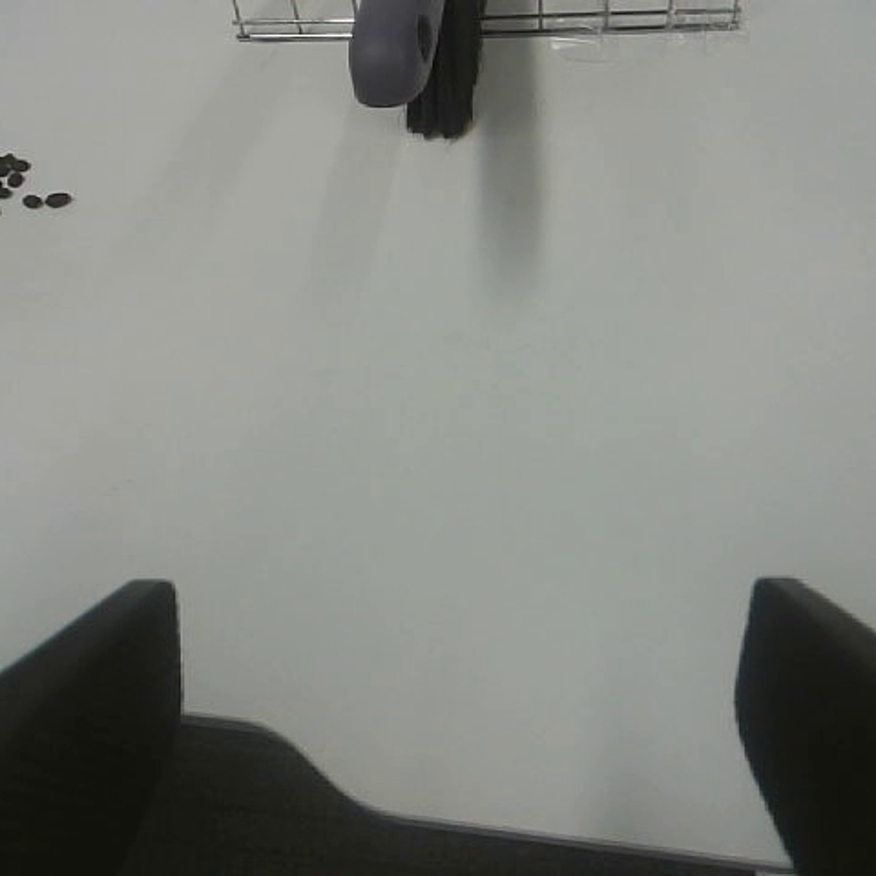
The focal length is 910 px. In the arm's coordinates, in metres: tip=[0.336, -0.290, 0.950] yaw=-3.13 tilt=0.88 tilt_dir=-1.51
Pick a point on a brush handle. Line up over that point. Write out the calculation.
Brush handle: pixel (395, 31)
Going straight down, the gripper lands at: (486, 818)
Error right in the picture ≈ -0.026 m
Error up in the picture ≈ 0.252 m
Picture right, in the arm's axes = (cos(yaw), sin(yaw)) = (cos(-3.13), sin(-3.13)) = (-1.000, -0.012)
Picture up, in the arm's axes = (-sin(yaw), cos(yaw)) = (0.012, -1.000)
Move = error right × picture right + error up × picture up = -0.026 × (-1.000, -0.012) + 0.252 × (0.012, -1.000) = (0.029, -0.252) m
New position = tip + move = (0.336, -0.290) + (0.029, -0.252) = (0.365, -0.542) m
Length of the move = √(0.029² + (-0.252)²) = 0.254 m
Already lined up (within 0.02 m)? 0.254 ≥ 0.02, so no
